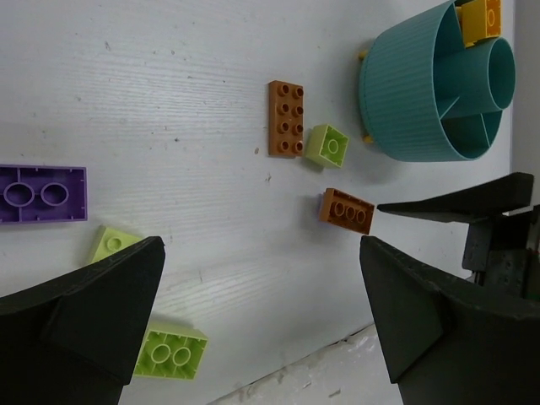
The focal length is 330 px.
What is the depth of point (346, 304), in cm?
36.6
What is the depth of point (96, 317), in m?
0.095
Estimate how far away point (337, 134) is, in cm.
31.3
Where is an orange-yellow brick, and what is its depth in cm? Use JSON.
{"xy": [481, 17], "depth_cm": 27.7}
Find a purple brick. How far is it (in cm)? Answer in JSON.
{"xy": [42, 194], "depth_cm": 18.0}
